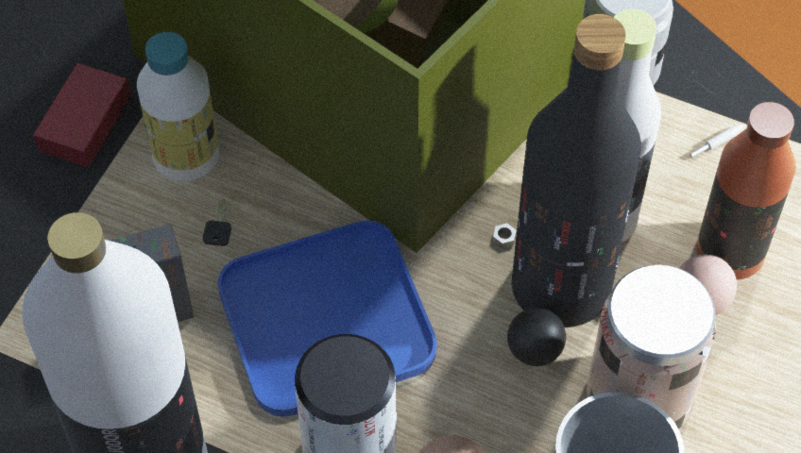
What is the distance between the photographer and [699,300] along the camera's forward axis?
44.35 inches

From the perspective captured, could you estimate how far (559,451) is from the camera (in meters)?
1.12

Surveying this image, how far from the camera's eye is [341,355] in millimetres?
1113

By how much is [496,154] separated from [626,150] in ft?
0.74

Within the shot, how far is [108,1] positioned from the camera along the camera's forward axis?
56.35 inches

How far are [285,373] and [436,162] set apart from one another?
0.19 m

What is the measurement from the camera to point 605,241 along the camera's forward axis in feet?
3.84

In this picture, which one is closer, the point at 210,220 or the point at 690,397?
the point at 690,397

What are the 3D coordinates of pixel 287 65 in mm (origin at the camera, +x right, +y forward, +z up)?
(-81, 1225, 116)

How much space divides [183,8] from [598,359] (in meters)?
0.41

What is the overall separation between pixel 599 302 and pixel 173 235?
12.38 inches

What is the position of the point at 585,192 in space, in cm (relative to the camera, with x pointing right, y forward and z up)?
(12.0, 110.7, 2.2)

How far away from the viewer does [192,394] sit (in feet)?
3.63

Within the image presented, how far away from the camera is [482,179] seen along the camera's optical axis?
132.4cm

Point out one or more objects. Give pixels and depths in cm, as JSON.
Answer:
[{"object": "key", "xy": [217, 228], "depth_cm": 130.5}, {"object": "bottle", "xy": [110, 345], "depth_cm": 97.7}]

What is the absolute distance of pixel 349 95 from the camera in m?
1.19

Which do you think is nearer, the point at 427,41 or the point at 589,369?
the point at 589,369

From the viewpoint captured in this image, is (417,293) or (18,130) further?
(18,130)
